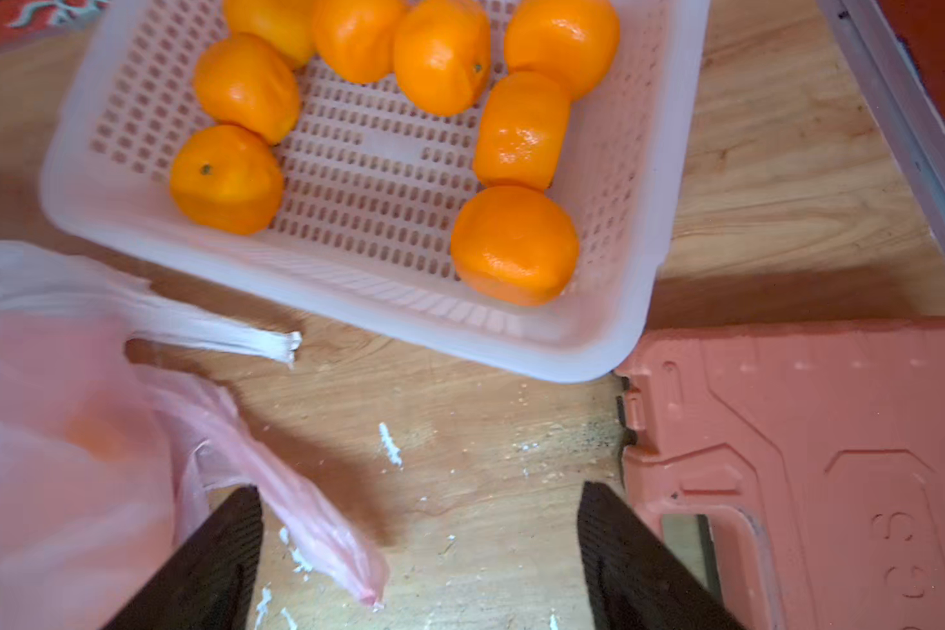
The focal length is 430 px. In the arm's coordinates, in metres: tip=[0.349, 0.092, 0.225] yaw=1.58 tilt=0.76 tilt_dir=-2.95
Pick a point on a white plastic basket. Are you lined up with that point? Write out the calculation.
White plastic basket: pixel (618, 178)
Going straight down, the gripper lands at: (478, 433)
Gap right in the image ~ 0.085 m
Gap up in the image ~ 0.130 m
Image right, in the arm's axes = (cos(yaw), sin(yaw)) = (cos(1.58), sin(1.58)) = (-0.009, 1.000)
Image up, in the arm's axes = (-sin(yaw), cos(yaw)) = (-1.000, -0.009)
Move = gap right * image right + gap up * image up = 0.085 * (-0.009, 1.000) + 0.130 * (-1.000, -0.009) = (-0.131, 0.084) m
Goal = tip + move = (0.349, 0.092) + (-0.131, 0.084) = (0.218, 0.176) m
Length of the move = sqrt((-0.131)**2 + 0.084**2) = 0.156 m
Lined up (within 0.02 m)? 0.156 >= 0.02, so no
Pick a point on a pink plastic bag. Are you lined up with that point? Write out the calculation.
Pink plastic bag: pixel (20, 463)
Going straight down, the gripper lands at: (478, 433)
Gap right in the image ~ -0.212 m
Gap up in the image ~ -0.008 m
Image right, in the arm's axes = (cos(yaw), sin(yaw)) = (cos(1.58), sin(1.58)) = (-0.009, 1.000)
Image up, in the arm's axes = (-sin(yaw), cos(yaw)) = (-1.000, -0.009)
Move = gap right * image right + gap up * image up = -0.212 * (-0.009, 1.000) + (-0.008) * (-1.000, -0.009) = (0.010, -0.212) m
Goal = tip + move = (0.349, 0.092) + (0.010, -0.212) = (0.359, -0.120) m
Length of the move = sqrt(0.010**2 + (-0.212)**2) = 0.212 m
Lined up (within 0.02 m)? 0.212 >= 0.02, so no
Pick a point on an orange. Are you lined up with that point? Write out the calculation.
Orange: pixel (562, 36)
Going straight down, the gripper lands at: (478, 433)
Gap right in the image ~ 0.064 m
Gap up in the image ~ 0.225 m
Image right, in the arm's axes = (cos(yaw), sin(yaw)) = (cos(1.58), sin(1.58)) = (-0.009, 1.000)
Image up, in the arm's axes = (-sin(yaw), cos(yaw)) = (-1.000, -0.009)
Move = gap right * image right + gap up * image up = 0.064 * (-0.009, 1.000) + 0.225 * (-1.000, -0.009) = (-0.226, 0.062) m
Goal = tip + move = (0.349, 0.092) + (-0.226, 0.062) = (0.123, 0.154) m
Length of the move = sqrt((-0.226)**2 + 0.062**2) = 0.234 m
Lined up (within 0.02 m)? 0.234 >= 0.02, so no
